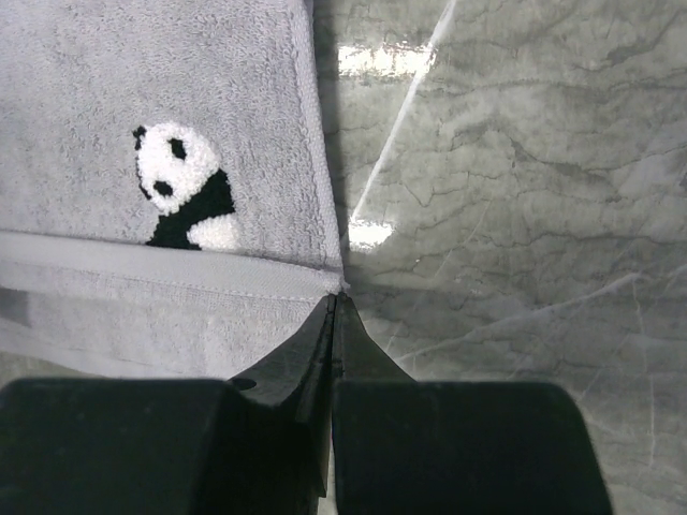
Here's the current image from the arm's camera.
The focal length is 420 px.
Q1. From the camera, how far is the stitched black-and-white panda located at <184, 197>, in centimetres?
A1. Looks like 16.3 centimetres.

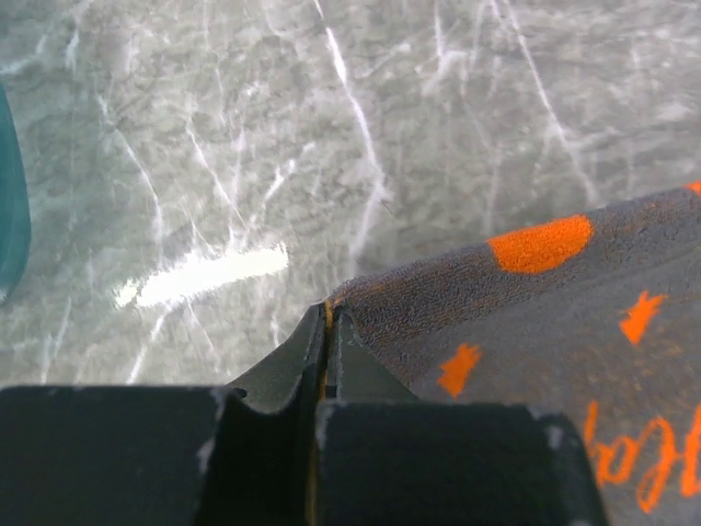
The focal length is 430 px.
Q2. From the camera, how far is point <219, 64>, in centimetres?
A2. Looks like 23.6 centimetres.

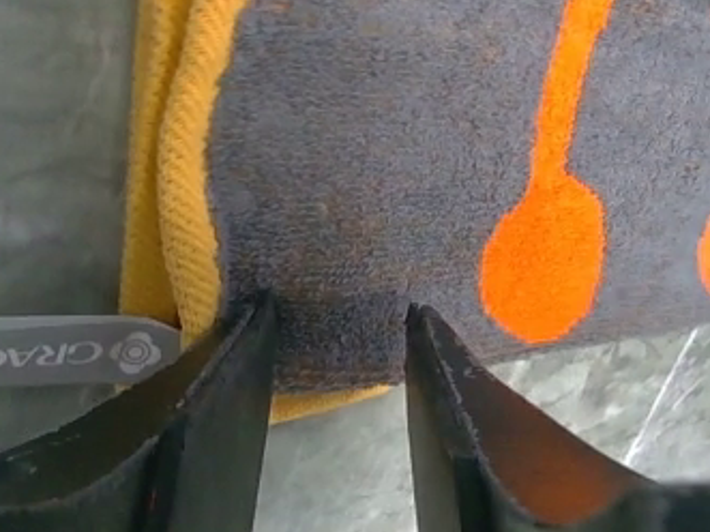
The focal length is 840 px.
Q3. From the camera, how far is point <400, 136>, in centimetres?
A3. Looks like 14.4 centimetres.

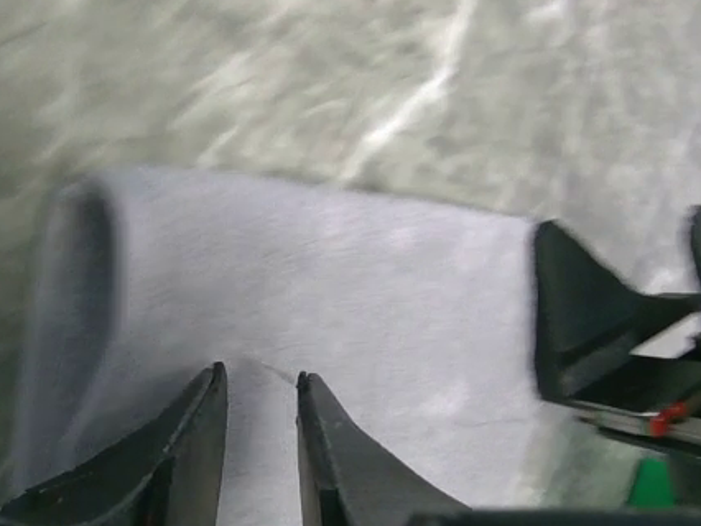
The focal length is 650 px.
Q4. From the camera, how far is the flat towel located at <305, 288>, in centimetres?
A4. Looks like 17.9 centimetres.

